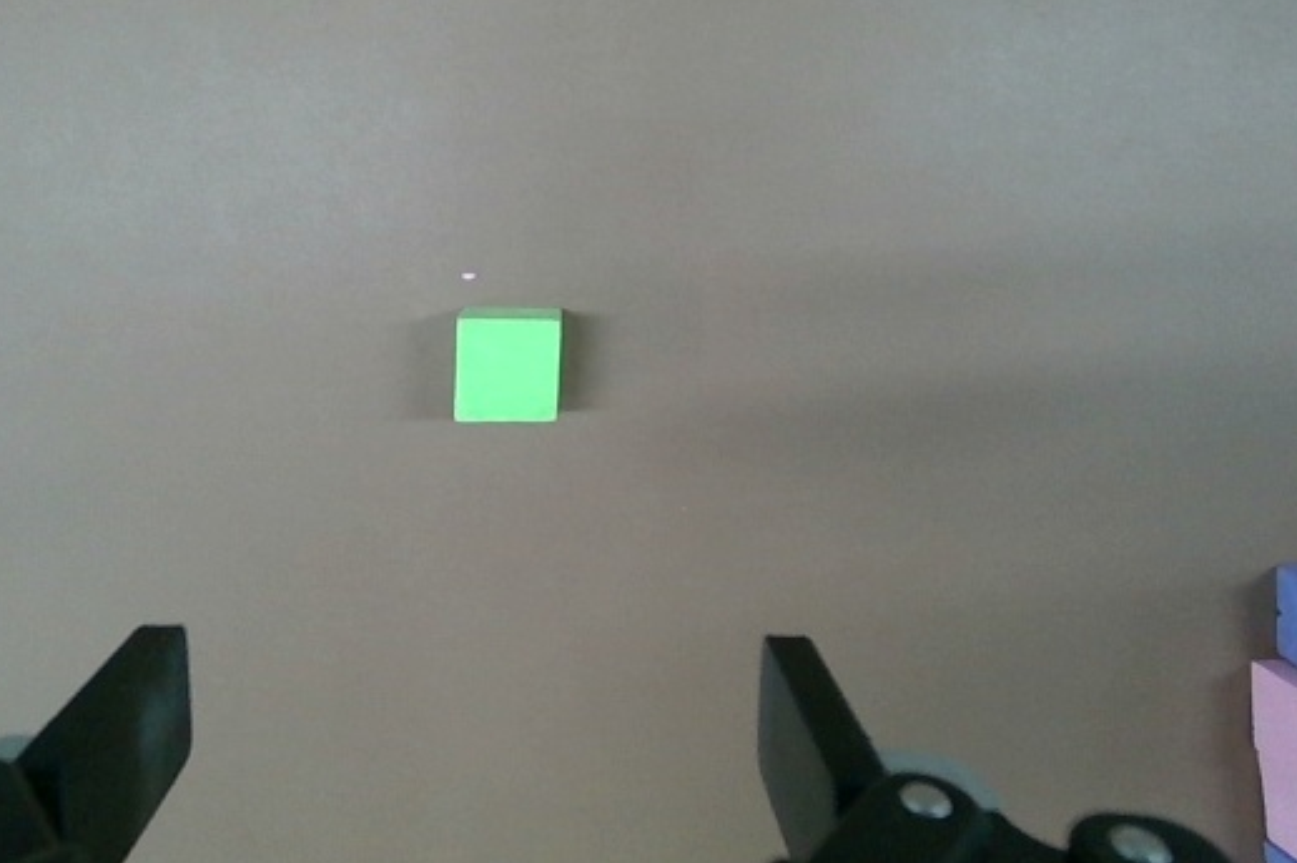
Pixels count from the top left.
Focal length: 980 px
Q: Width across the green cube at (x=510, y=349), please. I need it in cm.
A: roughly 5.8 centimeters
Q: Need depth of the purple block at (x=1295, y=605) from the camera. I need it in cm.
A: roughly 60.9 centimeters
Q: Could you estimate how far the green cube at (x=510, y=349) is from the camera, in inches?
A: roughly 22.1 inches
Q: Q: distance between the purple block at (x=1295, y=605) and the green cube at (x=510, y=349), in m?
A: roughly 0.523 meters
